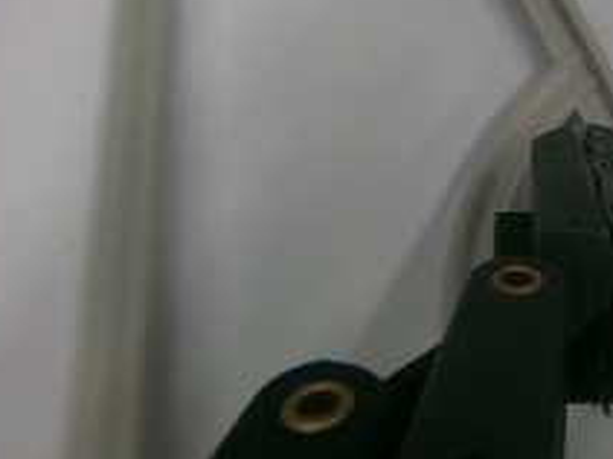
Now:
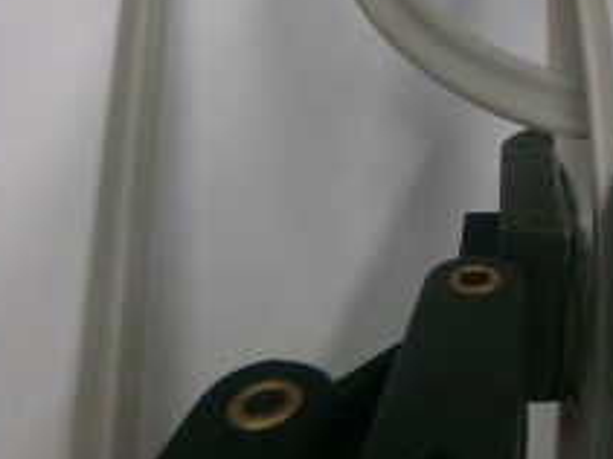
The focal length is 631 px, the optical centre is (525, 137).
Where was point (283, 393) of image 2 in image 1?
on the gripper
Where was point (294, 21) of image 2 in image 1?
hidden
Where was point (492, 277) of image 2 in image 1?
on the gripper
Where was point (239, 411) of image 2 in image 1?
on the gripper
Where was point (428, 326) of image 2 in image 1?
on the gripper
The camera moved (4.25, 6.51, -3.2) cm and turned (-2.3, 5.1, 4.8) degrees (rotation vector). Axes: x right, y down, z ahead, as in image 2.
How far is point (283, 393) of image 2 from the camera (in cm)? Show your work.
In image 1: it moves with the camera, so can't triangulate
Depth ≈ 5.8 cm
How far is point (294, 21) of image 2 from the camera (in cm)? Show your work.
In image 1: hidden, so can't triangulate
Depth ≈ 14.7 cm
